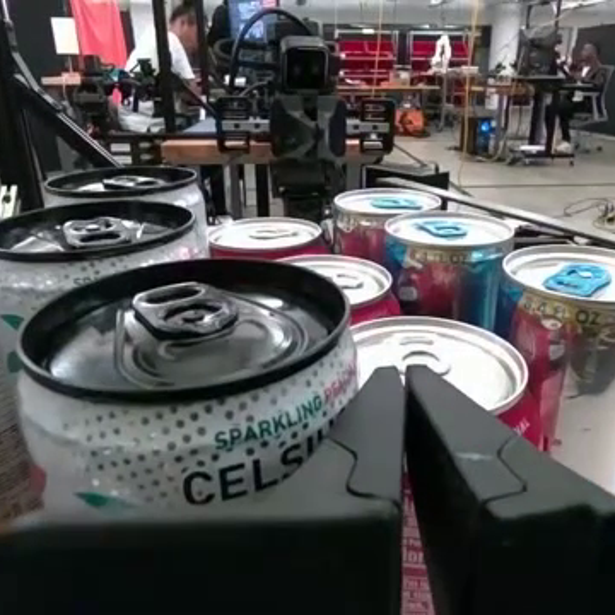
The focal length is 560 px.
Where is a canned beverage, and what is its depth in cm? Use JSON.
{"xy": [586, 310], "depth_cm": 15.8}
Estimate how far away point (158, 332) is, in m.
0.109
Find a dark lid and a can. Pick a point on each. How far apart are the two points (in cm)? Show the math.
Dark lid: pixel (192, 330), depth: about 10.8 cm
Can: pixel (187, 381), depth: about 9.9 cm
Difference across the image: about 0.9 cm
Depth difference = 10.8 - 9.9 = 0.9 cm
Distance = sqrt(difference across the image^2 + depth difference^2) = sqrt(0.9^2 + 0.9^2) = 1.3 cm
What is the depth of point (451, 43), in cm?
512.3
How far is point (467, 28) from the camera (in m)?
5.074
